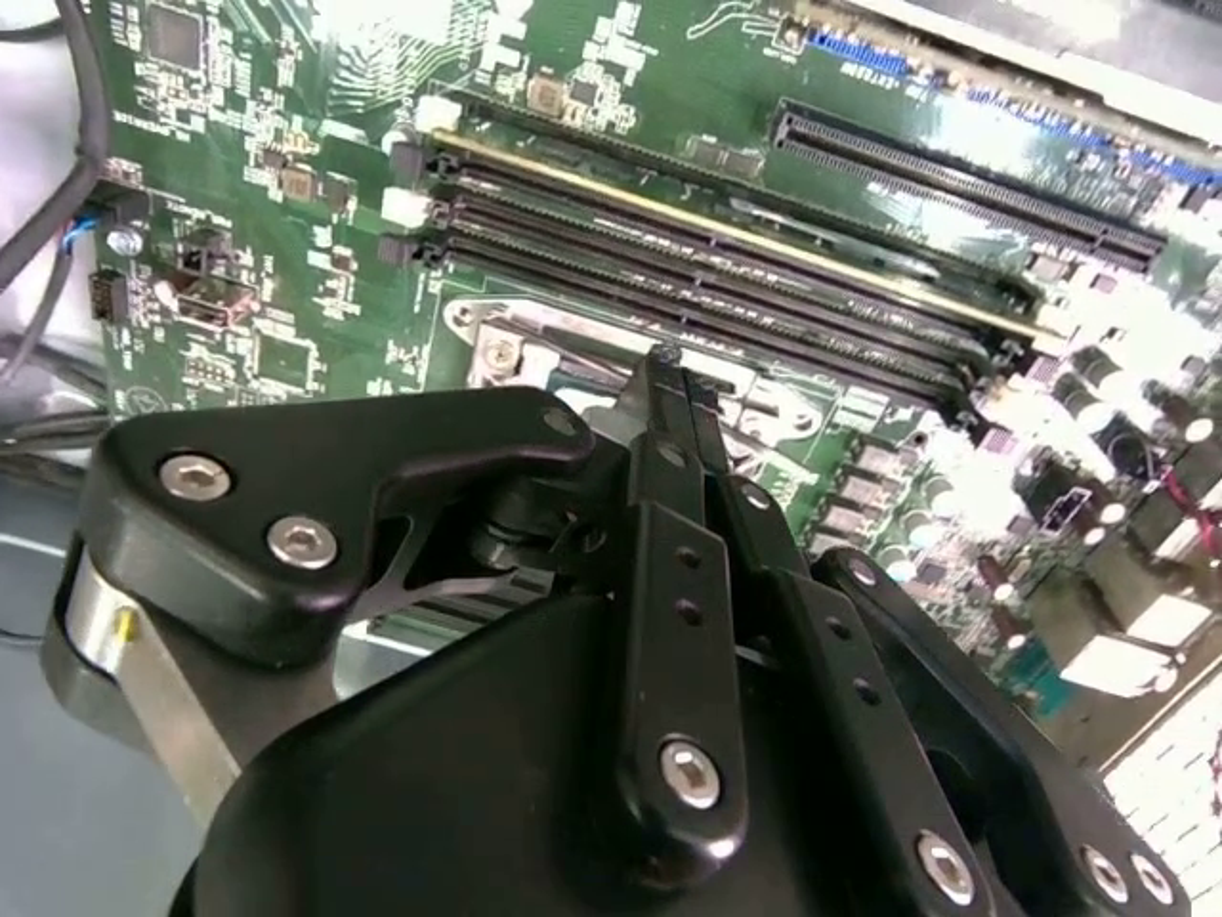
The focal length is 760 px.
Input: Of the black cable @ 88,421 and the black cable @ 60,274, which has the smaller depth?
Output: the black cable @ 60,274
